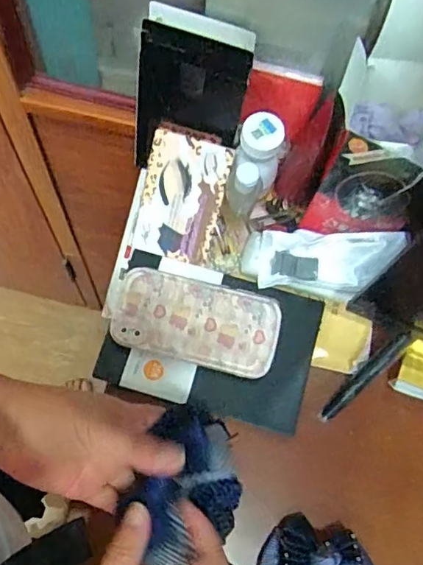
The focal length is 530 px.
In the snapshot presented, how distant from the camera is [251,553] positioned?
49.4 cm

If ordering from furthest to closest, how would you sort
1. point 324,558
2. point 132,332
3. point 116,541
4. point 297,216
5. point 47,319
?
1. point 47,319
2. point 297,216
3. point 132,332
4. point 324,558
5. point 116,541

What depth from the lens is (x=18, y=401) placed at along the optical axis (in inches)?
12.88

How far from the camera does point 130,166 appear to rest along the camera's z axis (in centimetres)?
71.6

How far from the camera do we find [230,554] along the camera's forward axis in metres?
0.49

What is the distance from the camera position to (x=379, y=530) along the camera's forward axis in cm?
52.0

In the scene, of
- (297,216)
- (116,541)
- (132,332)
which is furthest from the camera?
(297,216)

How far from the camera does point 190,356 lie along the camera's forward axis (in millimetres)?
519

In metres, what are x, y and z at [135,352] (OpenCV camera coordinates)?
(-0.076, 0.070, 0.522)

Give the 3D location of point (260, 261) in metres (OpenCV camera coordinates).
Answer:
(0.050, -0.020, 0.568)

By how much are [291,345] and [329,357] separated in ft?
0.13

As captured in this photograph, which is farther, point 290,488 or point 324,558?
point 290,488

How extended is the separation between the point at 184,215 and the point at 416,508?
383 millimetres

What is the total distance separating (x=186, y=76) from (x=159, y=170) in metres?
0.09

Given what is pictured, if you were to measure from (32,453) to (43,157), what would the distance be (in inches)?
19.71

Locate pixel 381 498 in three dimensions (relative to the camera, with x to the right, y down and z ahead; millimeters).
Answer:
(174, 221, 534)

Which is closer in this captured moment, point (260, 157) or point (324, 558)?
point (324, 558)

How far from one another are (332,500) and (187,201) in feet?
1.11

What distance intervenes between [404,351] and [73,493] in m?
0.35

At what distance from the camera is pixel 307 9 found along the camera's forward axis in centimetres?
47.7

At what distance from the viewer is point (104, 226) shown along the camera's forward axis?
3.037 feet

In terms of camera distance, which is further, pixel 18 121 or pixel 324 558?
pixel 18 121

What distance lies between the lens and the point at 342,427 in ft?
1.79
